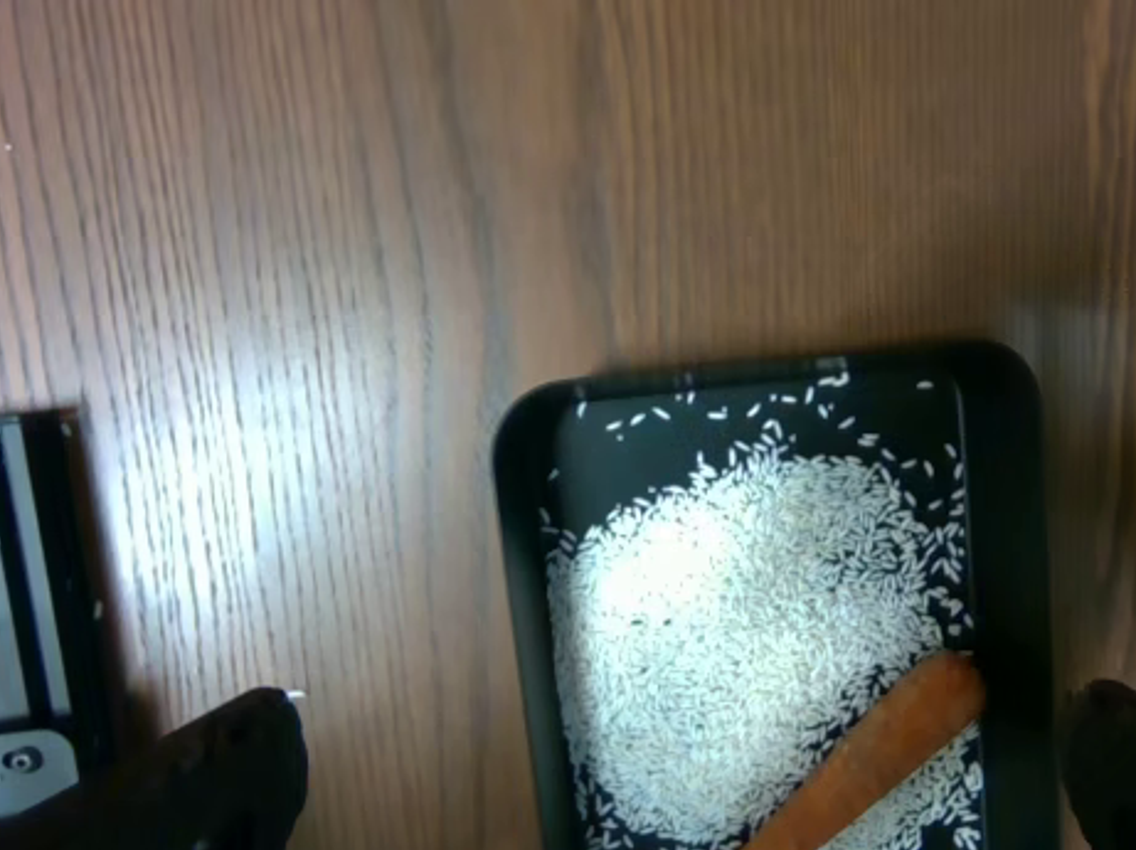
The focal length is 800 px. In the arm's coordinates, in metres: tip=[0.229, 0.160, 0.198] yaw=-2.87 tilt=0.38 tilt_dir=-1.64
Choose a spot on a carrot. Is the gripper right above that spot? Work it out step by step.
Carrot: at (930, 703)
Where the gripper would land: (601, 477)
Gap right in the picture ≈ 0.122 m
Gap up in the picture ≈ -0.084 m
Picture right, in the arm's axes = (cos(yaw), sin(yaw)) = (cos(-2.87), sin(-2.87)) = (-0.963, -0.268)
Picture up, in the arm's axes = (-sin(yaw), cos(yaw)) = (0.268, -0.963)
Move = gap right · picture right + gap up · picture up = 0.122 · (-0.963, -0.268) + (-0.084) · (0.268, -0.963) = (-0.140, 0.048) m
Target = tip + move = (0.229, 0.160) + (-0.140, 0.048) = (0.089, 0.208) m
Length of the move = √((-0.140)² + 0.048²) = 0.148 m
Lined up (within 0.02 m)? 0.148 ≥ 0.02, so no
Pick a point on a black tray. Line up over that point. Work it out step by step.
Black tray: at (974, 410)
Where the gripper would land: (601, 477)
Gap right in the picture ≈ 0.143 m
Gap up in the picture ≈ 0.026 m
Picture right, in the arm's axes = (cos(yaw), sin(yaw)) = (cos(-2.87), sin(-2.87)) = (-0.963, -0.268)
Picture up, in the arm's axes = (-sin(yaw), cos(yaw)) = (0.268, -0.963)
Move = gap right · picture right + gap up · picture up = 0.143 · (-0.963, -0.268) + 0.026 · (0.268, -0.963) = (-0.131, -0.063) m
Target = tip + move = (0.229, 0.160) + (-0.131, -0.063) = (0.098, 0.097) m
Length of the move = √((-0.131)² + (-0.063)²) = 0.145 m
Lined up before moving (within 0.02 m)? 0.145 ≥ 0.02, so no
